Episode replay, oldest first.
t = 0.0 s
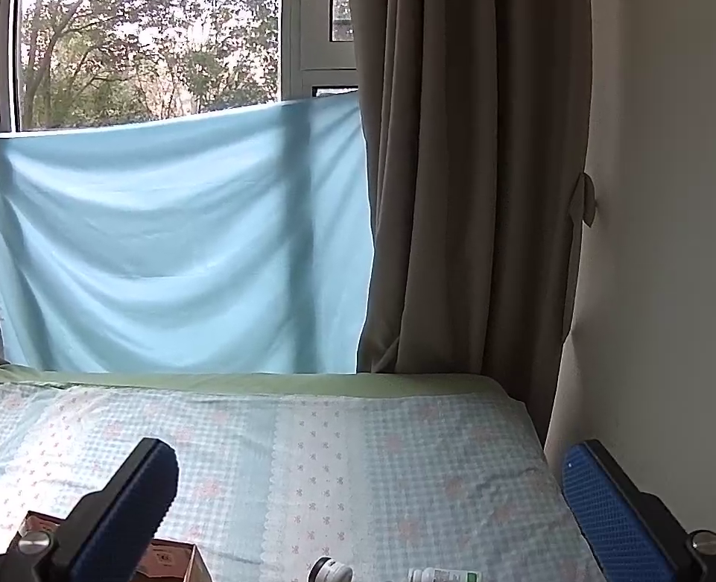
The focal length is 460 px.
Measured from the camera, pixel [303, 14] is 94 centimetres away.
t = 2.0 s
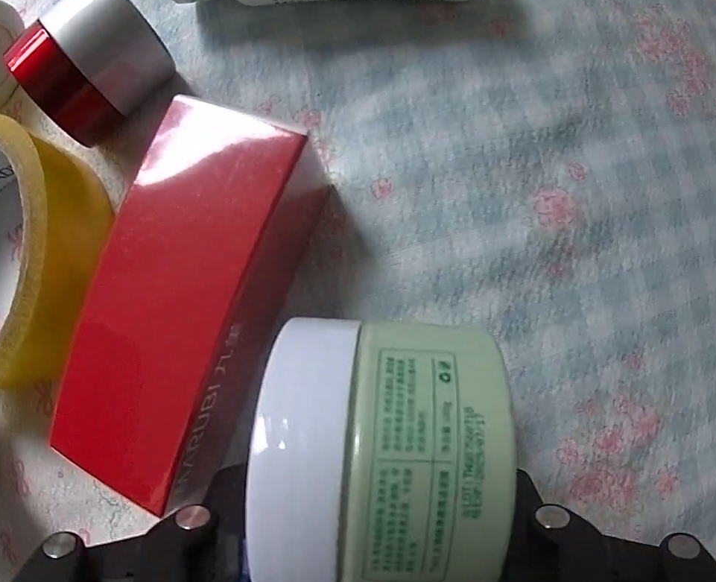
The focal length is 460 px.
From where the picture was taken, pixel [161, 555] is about 6 centimetres away.
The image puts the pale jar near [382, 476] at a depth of 7 centimetres.
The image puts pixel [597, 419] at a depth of 13 centimetres.
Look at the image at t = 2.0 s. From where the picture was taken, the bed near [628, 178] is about 13 centimetres away.
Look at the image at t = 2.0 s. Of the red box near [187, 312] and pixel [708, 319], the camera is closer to the red box near [187, 312].
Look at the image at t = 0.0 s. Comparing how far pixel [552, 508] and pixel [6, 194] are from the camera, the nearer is pixel [552, 508].
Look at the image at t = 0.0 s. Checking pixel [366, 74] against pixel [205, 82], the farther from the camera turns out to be pixel [205, 82].
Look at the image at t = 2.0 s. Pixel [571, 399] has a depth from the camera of 13 centimetres.
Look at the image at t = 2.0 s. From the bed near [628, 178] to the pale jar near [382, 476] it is 13 centimetres.
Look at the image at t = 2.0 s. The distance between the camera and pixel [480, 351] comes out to 8 centimetres.
